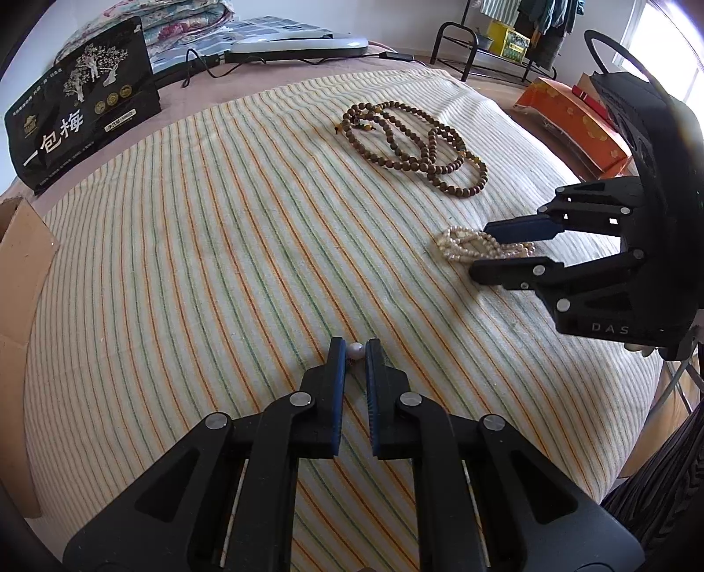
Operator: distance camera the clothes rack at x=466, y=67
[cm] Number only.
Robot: 121.4
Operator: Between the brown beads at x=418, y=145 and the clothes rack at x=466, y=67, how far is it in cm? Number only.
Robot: 171.1
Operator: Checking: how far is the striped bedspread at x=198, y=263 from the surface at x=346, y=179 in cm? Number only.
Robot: 11.0
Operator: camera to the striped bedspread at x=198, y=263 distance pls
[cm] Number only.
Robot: 13.4
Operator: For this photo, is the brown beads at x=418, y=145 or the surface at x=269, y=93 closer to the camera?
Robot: brown beads at x=418, y=145
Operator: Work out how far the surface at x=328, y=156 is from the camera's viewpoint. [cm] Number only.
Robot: 18.6
